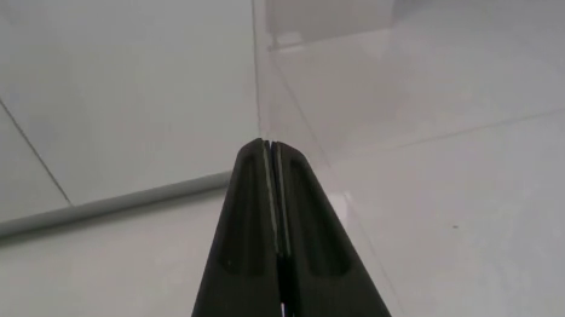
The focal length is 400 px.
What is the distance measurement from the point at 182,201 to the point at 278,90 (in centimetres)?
46.1

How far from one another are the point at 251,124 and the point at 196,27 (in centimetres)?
22.5

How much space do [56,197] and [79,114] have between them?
21.4 cm

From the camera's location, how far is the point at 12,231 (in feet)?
2.645

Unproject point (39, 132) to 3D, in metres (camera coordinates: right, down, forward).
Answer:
(-0.397, -0.042, 0.603)

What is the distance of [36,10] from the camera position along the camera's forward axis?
478 mm

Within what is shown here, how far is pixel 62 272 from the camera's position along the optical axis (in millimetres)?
762

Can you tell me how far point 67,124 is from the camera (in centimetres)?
61.0

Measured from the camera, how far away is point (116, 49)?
0.553m

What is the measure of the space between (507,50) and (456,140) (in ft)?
1.594

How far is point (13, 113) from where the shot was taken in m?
0.565

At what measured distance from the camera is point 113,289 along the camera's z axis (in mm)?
745

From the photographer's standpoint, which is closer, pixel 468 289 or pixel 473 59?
pixel 468 289

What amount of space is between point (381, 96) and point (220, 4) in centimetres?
70.4

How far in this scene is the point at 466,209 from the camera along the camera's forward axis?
2.977 ft

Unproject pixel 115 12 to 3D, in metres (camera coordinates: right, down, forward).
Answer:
(-0.227, -0.198, 0.516)

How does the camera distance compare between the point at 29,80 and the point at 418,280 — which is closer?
the point at 29,80

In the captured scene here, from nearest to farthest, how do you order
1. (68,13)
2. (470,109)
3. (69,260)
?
(68,13), (69,260), (470,109)

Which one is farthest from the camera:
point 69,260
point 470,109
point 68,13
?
point 470,109

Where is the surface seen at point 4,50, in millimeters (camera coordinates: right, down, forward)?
(-377, -148, 497)

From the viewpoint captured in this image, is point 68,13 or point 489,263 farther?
point 489,263

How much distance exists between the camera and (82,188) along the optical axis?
71.9cm

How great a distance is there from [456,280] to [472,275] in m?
0.035
